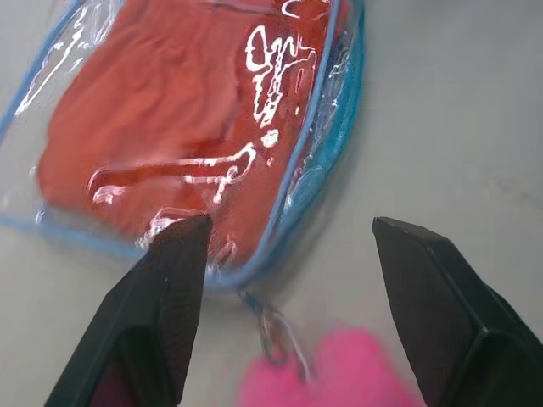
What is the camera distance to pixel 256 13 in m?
0.218

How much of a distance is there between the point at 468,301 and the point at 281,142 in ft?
0.452

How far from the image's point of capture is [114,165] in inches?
8.25

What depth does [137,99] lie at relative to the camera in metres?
0.224

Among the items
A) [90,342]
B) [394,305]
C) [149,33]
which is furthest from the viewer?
[149,33]

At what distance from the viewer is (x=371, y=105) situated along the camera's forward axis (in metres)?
0.195

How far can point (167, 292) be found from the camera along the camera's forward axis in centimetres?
6.4

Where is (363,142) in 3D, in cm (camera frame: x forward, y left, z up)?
(19.1, -5.2, 3.5)

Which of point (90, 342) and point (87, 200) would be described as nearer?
point (90, 342)

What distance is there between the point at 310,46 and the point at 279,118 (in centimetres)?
4.9

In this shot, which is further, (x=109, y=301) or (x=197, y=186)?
(x=197, y=186)

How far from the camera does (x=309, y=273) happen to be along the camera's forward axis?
0.591 feet

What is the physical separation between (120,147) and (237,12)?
12.2 centimetres

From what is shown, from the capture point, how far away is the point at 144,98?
0.729 feet

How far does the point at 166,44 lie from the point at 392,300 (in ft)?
0.767

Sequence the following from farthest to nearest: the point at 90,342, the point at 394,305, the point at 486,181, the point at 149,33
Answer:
1. the point at 149,33
2. the point at 486,181
3. the point at 394,305
4. the point at 90,342

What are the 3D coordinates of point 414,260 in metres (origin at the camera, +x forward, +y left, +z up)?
(0.076, -0.032, -0.013)

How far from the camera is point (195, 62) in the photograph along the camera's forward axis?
0.737ft

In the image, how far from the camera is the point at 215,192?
0.609ft

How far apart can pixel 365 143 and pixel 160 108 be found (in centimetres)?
13.1

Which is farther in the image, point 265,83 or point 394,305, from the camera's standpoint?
point 265,83

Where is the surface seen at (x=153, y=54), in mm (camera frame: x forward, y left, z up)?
(237, 84, 107)
